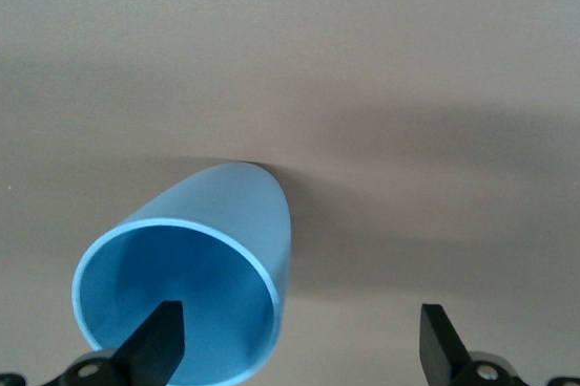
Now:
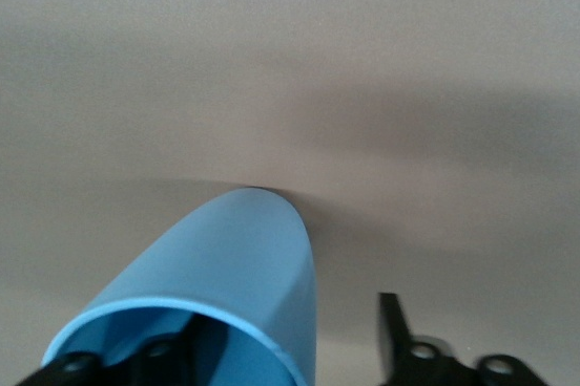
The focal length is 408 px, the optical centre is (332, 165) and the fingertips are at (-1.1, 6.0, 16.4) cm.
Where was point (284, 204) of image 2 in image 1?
[268, 175]
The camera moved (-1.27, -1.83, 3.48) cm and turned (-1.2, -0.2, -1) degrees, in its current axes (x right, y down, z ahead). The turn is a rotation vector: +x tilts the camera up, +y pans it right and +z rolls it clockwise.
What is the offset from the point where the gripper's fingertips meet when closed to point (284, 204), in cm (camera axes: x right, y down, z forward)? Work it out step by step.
Match in image 1: (268, 175)
Lens distortion: small
With the camera's turn undone = (268, 175) rotated by (1.2, 0.2, 1) degrees = (269, 165)
Parallax in y = 165 − 204 = -39 px
Pixels from centre = 165 − 165 = 0 px
Depth = (focal length × move down − pixels from centre × move ahead) / parallax = (408 × (-1.83) − 0 × 3.48) / (-39) = (-746.64 − 0) / (-39) = -746.64 / (-39) = 19.1 cm
Right of the camera = (x − centre x) × depth / focal length = (284 − 332) × 19.1 / 408 = -2.2 cm
Down from the camera = (y − centre y) × depth / focal length = (204 − 165) × 19.1 / 408 = 1.8 cm
Offset = (right, down, depth) − fingertips = (-2.2, 1.8, 19.1) − (-1.1, 6.0, 16.4) = (-1.1, -4.2, 2.7) cm
Would the fingertips close on that exact spot? no
